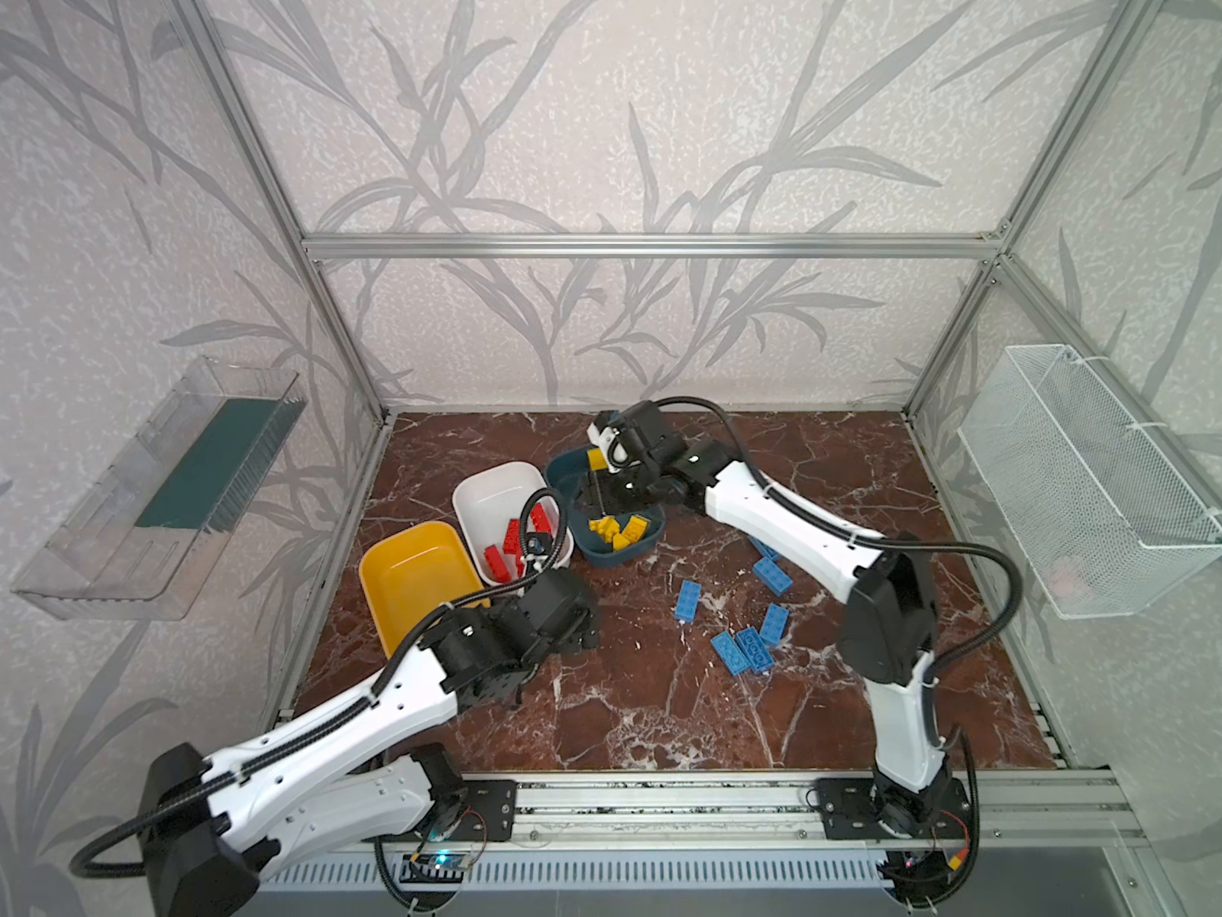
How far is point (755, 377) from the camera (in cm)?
121.4
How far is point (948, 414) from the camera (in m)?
1.167
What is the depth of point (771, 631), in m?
0.900
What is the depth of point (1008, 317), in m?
0.984
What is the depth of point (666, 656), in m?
0.892
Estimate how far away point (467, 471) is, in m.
1.125
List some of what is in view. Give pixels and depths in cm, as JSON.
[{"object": "blue lego brick", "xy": [691, 591], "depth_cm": 94.0}]
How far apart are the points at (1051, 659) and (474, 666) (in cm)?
90.8
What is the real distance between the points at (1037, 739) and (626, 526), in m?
0.685
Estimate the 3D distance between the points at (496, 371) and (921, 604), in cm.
92.4
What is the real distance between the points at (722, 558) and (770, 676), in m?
0.214
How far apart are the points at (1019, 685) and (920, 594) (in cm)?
51.7
